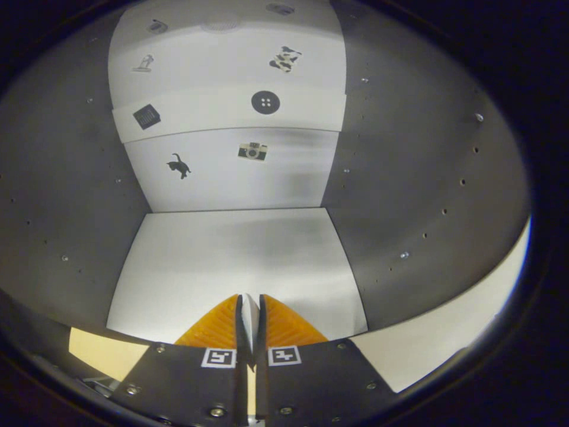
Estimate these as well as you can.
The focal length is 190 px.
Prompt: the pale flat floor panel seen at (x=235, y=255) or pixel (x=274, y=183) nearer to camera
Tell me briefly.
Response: the pale flat floor panel seen at (x=235, y=255)

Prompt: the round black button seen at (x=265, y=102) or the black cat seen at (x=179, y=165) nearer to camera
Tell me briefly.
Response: the round black button

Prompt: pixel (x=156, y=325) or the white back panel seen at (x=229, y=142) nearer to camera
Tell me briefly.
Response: pixel (x=156, y=325)

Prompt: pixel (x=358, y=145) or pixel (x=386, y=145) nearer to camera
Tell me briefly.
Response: pixel (x=386, y=145)

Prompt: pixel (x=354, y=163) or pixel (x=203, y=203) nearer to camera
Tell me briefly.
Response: pixel (x=354, y=163)

